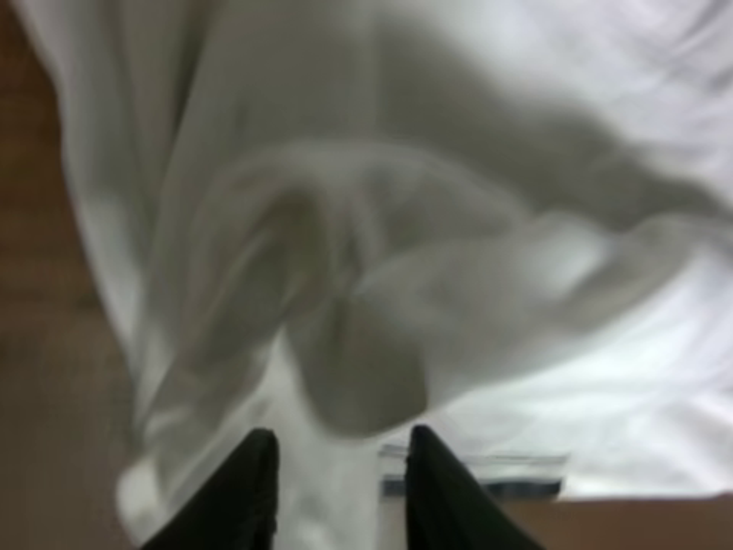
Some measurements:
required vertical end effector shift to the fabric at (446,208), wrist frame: up 0.9 in
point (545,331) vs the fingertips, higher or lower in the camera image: higher
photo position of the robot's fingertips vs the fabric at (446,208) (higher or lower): lower
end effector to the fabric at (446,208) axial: 3.1 in
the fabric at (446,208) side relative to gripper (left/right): right
